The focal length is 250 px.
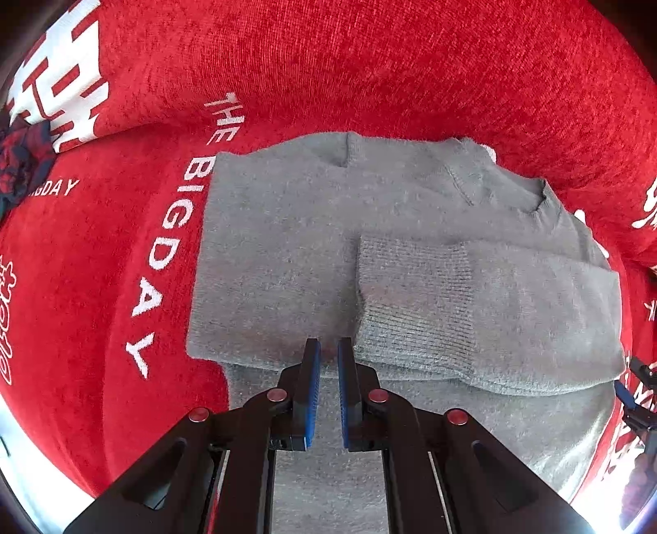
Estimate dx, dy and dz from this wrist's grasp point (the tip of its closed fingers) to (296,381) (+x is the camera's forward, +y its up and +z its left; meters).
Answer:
(-0.040, -0.005, 0.012)

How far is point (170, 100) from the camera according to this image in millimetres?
152

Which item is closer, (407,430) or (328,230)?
(407,430)

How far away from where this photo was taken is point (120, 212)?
183 mm

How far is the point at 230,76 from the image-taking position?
141 mm

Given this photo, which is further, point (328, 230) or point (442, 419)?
point (328, 230)

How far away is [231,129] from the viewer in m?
0.210

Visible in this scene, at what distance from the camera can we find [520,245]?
0.167 metres

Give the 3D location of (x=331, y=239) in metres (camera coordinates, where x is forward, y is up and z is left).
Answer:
(0.158, 0.024, -0.001)

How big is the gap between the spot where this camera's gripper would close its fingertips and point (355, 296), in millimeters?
33

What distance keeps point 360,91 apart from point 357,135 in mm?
41

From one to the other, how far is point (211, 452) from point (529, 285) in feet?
0.673

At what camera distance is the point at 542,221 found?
17.6 centimetres

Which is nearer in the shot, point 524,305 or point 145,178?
point 524,305

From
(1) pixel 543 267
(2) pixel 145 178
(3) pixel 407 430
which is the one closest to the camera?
(3) pixel 407 430

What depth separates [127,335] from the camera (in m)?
0.146

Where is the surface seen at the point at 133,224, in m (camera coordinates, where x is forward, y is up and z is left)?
(0.184, 0.050, 0.185)

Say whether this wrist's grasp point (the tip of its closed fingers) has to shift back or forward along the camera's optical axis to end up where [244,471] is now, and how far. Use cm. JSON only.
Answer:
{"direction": "back", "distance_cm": 8.5}

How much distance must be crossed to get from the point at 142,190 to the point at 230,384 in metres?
0.212

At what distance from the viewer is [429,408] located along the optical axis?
0.125 m

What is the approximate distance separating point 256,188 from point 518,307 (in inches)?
7.82

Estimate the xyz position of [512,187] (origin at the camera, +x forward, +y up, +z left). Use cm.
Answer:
(18.5, 8.7, -17.7)

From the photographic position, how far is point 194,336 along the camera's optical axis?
131mm

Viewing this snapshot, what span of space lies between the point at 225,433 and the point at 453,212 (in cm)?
19.3

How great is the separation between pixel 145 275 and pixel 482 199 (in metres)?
0.284

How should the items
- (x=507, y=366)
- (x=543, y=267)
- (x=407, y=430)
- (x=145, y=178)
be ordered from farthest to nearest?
(x=145, y=178)
(x=543, y=267)
(x=507, y=366)
(x=407, y=430)

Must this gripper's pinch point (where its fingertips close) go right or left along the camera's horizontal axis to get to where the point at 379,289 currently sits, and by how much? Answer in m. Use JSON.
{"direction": "right", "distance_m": 0.028}
